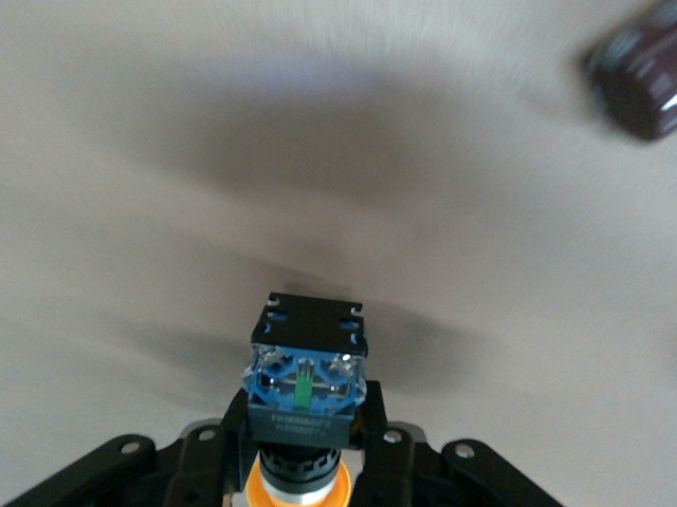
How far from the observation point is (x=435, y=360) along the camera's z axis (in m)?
0.162

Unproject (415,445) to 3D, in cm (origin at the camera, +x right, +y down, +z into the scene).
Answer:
(2.2, 5.6, 12.0)

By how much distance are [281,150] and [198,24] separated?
4.3cm

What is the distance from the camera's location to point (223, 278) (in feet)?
0.498

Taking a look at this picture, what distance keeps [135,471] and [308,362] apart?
5.2 cm

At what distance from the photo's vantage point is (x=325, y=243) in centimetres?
14.4

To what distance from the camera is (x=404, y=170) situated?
0.132 meters

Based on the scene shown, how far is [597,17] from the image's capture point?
0.112 meters

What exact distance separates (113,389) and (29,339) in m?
0.039

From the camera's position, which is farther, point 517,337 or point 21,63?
point 517,337

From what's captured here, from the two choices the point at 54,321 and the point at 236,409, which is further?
the point at 54,321

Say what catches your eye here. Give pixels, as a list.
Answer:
- yellow button (304,494)

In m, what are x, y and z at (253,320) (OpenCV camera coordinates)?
(-0.034, 0.025, 0.159)

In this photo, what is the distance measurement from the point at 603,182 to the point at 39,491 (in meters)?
0.177

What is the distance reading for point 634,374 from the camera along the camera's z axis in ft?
0.525

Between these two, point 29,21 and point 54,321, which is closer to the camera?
point 29,21

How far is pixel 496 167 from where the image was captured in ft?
0.428

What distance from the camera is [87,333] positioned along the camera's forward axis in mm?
166
